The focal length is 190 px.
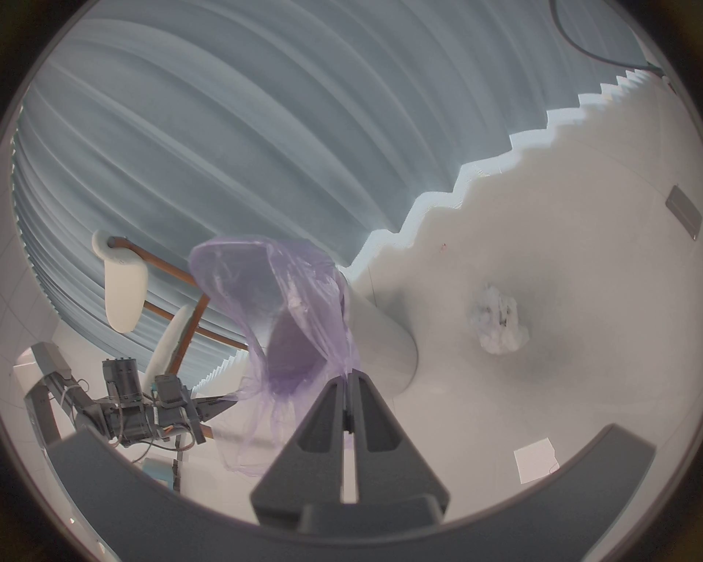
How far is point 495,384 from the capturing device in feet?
0.754

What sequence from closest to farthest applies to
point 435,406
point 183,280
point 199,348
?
point 435,406 → point 183,280 → point 199,348

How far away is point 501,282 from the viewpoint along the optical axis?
0.305 metres

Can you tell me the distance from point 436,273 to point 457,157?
34.9 centimetres

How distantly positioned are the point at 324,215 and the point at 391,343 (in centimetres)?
43.0

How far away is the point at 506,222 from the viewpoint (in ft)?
1.142

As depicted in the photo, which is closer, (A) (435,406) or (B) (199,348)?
(A) (435,406)

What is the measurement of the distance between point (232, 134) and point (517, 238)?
0.729 meters

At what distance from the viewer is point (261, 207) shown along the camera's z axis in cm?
49.4

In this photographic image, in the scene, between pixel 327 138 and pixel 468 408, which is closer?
pixel 468 408

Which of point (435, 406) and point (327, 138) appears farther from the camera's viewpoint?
point (327, 138)

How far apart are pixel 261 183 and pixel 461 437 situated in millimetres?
698

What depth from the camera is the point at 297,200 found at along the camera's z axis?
52.0cm

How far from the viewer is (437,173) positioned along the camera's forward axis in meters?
0.476

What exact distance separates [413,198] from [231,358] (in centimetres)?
163.6

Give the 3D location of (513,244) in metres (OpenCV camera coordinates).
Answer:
(0.338, -0.073, 0.314)

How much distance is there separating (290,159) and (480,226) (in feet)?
1.760

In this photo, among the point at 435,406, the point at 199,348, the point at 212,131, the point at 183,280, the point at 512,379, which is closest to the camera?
the point at 512,379

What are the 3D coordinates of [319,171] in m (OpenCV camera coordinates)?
(-0.090, -0.313, 0.495)

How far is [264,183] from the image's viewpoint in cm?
46.1

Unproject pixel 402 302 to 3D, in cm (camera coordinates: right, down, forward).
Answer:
(13.6, 5.7, 48.1)

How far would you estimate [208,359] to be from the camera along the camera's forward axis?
4.562 ft

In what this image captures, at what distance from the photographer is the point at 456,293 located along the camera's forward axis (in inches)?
14.97
